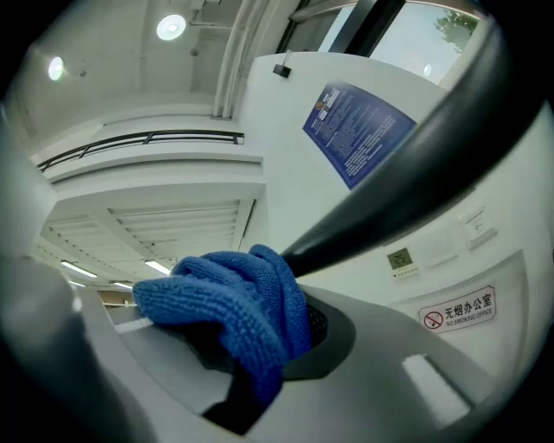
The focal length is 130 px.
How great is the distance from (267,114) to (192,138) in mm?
1222

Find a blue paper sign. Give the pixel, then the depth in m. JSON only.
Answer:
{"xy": [359, 131], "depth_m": 0.355}

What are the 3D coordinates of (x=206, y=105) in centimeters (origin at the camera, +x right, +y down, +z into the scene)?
(-149.2, -240.9, 206.1)

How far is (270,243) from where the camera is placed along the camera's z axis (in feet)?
3.843

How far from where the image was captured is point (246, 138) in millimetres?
1757

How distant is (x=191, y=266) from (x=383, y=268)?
0.486 metres

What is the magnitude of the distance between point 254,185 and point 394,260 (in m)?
1.114

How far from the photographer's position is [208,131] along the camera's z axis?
1642 mm

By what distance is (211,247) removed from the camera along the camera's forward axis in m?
2.826

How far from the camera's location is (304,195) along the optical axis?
0.684 meters

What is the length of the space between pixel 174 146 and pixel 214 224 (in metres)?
1.330

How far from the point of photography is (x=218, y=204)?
1630mm

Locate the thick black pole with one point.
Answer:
[415,165]

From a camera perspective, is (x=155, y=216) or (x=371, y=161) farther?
(x=155, y=216)

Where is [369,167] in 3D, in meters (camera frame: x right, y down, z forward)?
(0.296, -0.167, 0.354)

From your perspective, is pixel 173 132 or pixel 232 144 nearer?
pixel 232 144

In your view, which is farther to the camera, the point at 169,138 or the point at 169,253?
the point at 169,253

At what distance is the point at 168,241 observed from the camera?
6.527ft

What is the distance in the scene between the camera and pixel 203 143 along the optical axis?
3.427 feet

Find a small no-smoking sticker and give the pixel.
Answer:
(459, 311)
